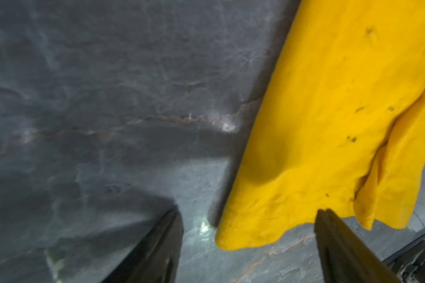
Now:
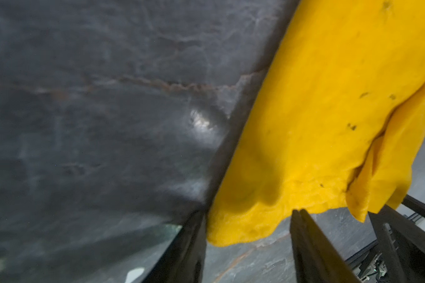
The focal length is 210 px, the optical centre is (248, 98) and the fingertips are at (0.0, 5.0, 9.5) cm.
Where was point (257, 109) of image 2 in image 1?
[255, 131]
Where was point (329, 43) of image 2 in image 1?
[314, 71]
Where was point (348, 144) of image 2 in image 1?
[350, 155]
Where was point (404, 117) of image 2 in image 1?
[405, 126]
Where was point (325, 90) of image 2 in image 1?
[318, 110]
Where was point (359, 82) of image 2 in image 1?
[353, 99]
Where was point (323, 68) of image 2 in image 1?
[313, 92]
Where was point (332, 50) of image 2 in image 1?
[318, 76]
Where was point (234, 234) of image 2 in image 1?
[242, 240]
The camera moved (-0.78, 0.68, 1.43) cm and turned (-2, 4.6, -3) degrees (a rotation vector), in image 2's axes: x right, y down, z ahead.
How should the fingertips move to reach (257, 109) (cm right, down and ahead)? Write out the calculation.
Same point in image 1: (255, 131)
Lens distortion: small
Corrected for the turn = (255, 131) rotated by (2, -4.6, 3) degrees = (237, 123)
Parallax in x = 237 − 257 = -20 px
Pixels from centre = 237 − 248 = -11 px
Depth = (focal length × move right − pixels from centre × move ahead) / parallax = (210 × (-0.78) − (-11) × 1.43) / (-20) = (-163.8 − (-15.73)) / (-20) = -148.07 / (-20) = 7.4 cm
Right of the camera = (x − centre x) × depth / focal length = (257 − 248) × 7.4 / 210 = 0.3 cm
Down from the camera = (y − centre y) × depth / focal length = (109 − 98) × 7.4 / 210 = 0.4 cm
Offset = (right, down, depth) − fingertips = (0.3, 0.4, 7.4) − (0.0, 5.0, 9.5) = (0.3, -4.6, -2.1) cm
Between the fingers? no
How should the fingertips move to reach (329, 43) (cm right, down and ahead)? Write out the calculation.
Same point in image 1: (314, 71)
Lens distortion: small
Corrected for the turn = (314, 71) rotated by (2, -4.6, 3) degrees = (298, 67)
Parallax in x = 298 − 329 = -31 px
Pixels from centre = 298 − 248 = 50 px
Depth = (focal length × move right − pixels from centre × move ahead) / parallax = (210 × (-0.78) − 50 × 1.43) / (-31) = (-163.8 − 71.5) / (-31) = -235.3 / (-31) = 7.6 cm
Right of the camera = (x − centre x) × depth / focal length = (329 − 248) × 7.6 / 210 = 2.9 cm
Down from the camera = (y − centre y) × depth / focal length = (43 − 98) × 7.6 / 210 = -2.0 cm
Offset = (right, down, depth) − fingertips = (2.9, -2.0, 7.6) − (0.0, 5.0, 9.5) = (2.9, -7.0, -1.9) cm
Between the fingers? no
